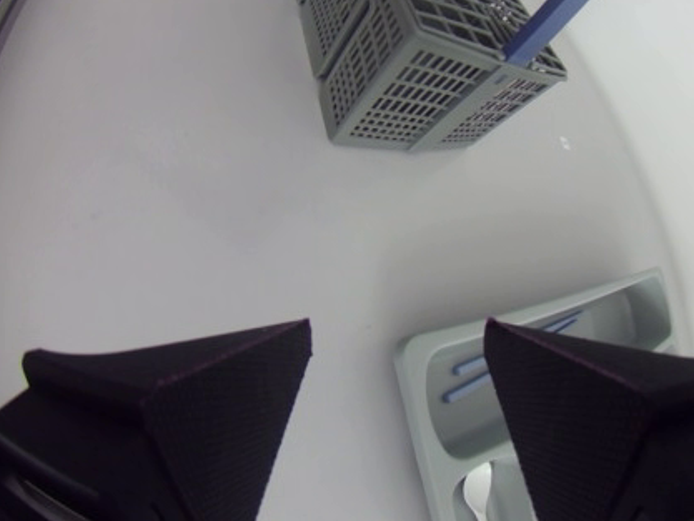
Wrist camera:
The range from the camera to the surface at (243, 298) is 0.21 metres.
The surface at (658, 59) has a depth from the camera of 0.44 metres.
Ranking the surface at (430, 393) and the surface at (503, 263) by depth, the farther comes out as the surface at (503, 263).
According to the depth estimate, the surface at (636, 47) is 0.47 metres from the camera.
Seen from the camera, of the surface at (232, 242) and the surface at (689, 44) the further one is the surface at (689, 44).
